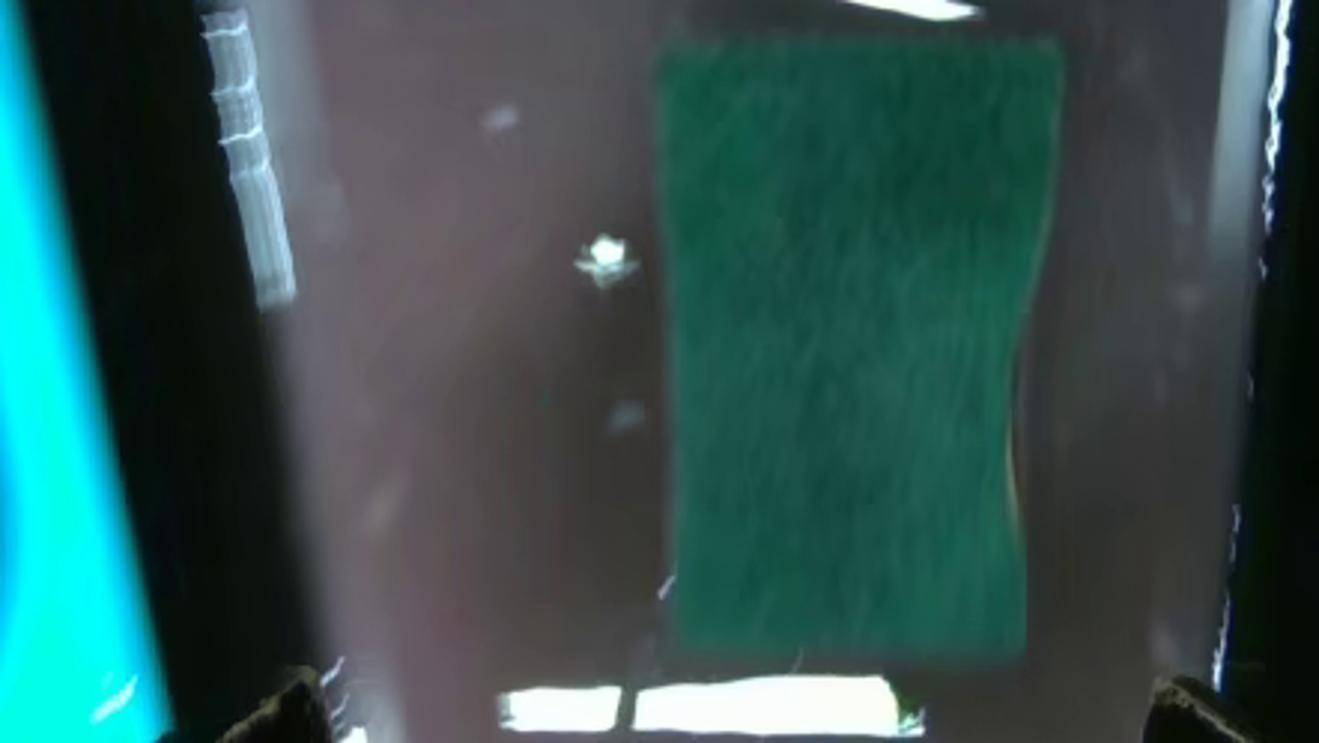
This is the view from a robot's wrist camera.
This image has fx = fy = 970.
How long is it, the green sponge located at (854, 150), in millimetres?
89 millimetres
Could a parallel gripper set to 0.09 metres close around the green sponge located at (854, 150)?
yes
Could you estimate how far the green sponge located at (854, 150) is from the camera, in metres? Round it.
0.13 metres
